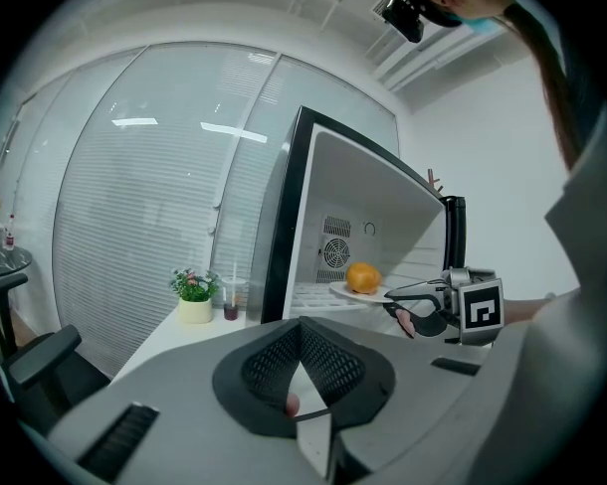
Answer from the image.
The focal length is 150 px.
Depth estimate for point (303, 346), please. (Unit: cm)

about 9.6cm

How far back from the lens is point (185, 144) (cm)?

about 49.5cm

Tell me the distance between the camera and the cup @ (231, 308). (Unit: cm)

about 49.9cm

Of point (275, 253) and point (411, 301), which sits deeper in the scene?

point (411, 301)

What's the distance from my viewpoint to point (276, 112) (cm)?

about 63.7cm

